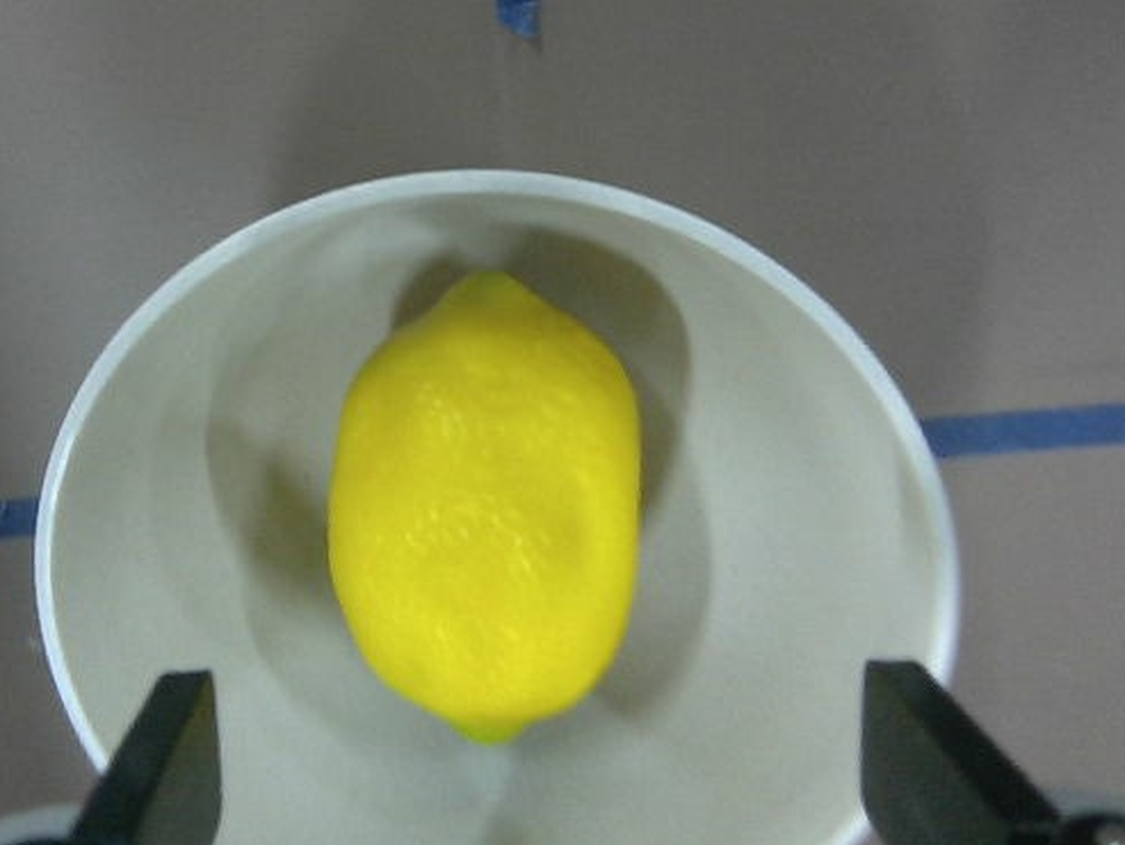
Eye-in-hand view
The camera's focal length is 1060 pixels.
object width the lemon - 6 centimetres
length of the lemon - 9 centimetres
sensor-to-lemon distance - 18 centimetres
